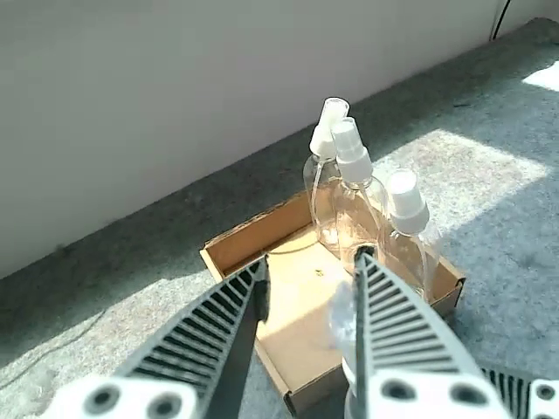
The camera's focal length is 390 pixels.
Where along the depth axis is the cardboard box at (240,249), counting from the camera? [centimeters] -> 36.7cm
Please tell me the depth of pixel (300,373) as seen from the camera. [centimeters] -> 29.5cm
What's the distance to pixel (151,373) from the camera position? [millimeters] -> 85mm
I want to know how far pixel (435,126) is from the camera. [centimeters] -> 46.4cm
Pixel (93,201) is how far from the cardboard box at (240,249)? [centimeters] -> 18.1cm
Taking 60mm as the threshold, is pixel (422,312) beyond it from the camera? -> yes
